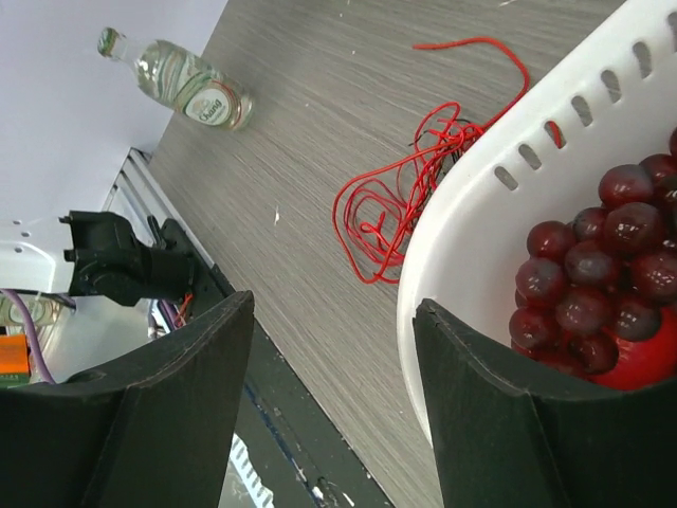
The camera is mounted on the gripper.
Is it true that the part of the white basket located at (467, 251) is anywhere but the right half of the image? -> no
Looking through the wrist camera, on which side of the gripper would you not find the small bottle located at (172, 74): right or left? -> right
Gripper's trailing side when heading for the small bottle located at (172, 74), camera view: right or left? -> right
Does the part of the white basket located at (467, 251) lie within pixel columns width / 2 to width? -> yes
